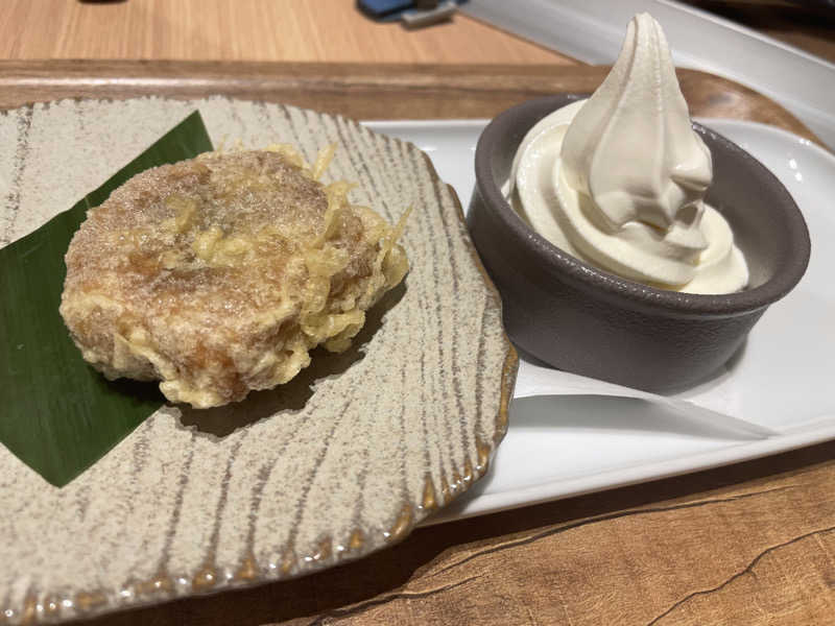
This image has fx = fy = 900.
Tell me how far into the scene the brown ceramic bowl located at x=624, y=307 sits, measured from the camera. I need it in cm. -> about 23.4 centimetres
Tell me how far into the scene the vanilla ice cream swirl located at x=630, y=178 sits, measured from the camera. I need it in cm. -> about 24.4 centimetres
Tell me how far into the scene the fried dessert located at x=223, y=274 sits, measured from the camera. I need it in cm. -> about 21.3 centimetres
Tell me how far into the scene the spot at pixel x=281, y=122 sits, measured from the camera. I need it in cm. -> about 27.9 centimetres
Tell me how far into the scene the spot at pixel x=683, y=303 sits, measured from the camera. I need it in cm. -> about 22.9 centimetres
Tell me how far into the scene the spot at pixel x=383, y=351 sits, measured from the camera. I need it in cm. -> about 23.0 centimetres
